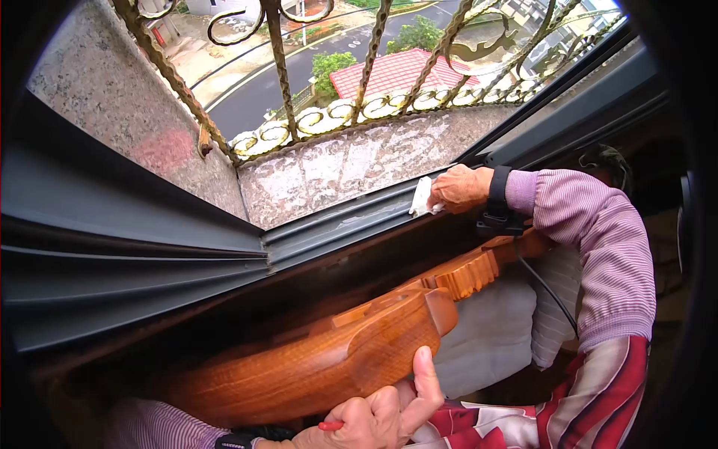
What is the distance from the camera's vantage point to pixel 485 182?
24.9 cm

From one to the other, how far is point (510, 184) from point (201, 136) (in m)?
0.395

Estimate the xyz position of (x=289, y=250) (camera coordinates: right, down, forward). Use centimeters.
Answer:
(-9.8, 3.3, 38.3)

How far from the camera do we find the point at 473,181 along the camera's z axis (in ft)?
0.877

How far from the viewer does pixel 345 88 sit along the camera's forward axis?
5.883 meters

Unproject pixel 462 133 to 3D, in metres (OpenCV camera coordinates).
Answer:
(0.290, -0.241, 0.483)

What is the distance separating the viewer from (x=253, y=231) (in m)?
0.364

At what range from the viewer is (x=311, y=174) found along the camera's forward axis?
43.0 centimetres

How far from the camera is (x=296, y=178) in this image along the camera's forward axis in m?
0.427

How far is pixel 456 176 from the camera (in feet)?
0.990

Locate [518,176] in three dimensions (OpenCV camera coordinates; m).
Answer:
(0.206, -0.064, 0.213)

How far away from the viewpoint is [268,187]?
1.375 feet

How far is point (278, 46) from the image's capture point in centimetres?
17.7
